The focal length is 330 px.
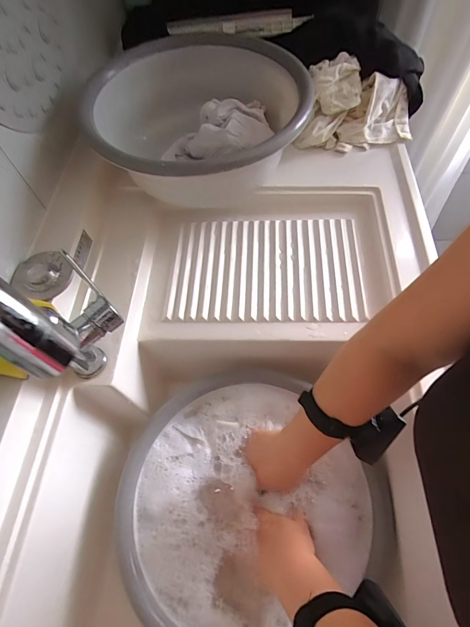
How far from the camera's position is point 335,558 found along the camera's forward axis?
1.428ft

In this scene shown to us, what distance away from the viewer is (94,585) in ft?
1.675

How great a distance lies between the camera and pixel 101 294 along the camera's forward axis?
417 mm

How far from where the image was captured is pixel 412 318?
27.6 cm

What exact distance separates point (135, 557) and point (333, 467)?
307mm

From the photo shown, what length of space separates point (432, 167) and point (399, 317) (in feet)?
3.663

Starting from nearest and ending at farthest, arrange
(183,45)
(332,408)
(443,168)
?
(332,408) < (183,45) < (443,168)

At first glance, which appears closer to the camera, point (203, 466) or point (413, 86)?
point (203, 466)

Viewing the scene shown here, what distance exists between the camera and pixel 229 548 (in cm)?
44.5

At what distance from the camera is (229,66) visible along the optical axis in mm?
615

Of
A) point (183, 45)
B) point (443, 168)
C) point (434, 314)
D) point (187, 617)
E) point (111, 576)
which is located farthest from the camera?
point (443, 168)

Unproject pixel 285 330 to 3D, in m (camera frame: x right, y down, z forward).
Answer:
(0.079, 0.027, 0.512)

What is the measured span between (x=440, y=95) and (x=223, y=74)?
0.694 metres

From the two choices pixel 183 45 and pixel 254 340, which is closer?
pixel 254 340

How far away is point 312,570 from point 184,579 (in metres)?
0.189

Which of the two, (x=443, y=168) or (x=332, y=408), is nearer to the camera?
(x=332, y=408)

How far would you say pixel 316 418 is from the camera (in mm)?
377

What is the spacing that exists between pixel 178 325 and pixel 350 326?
271 mm

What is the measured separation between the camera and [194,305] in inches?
21.38

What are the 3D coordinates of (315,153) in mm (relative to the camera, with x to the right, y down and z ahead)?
(160, -318, 658)

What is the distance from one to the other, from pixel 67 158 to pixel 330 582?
29.15 inches

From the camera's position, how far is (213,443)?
1.693 ft

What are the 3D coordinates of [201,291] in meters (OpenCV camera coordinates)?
(-0.057, -0.037, 0.562)
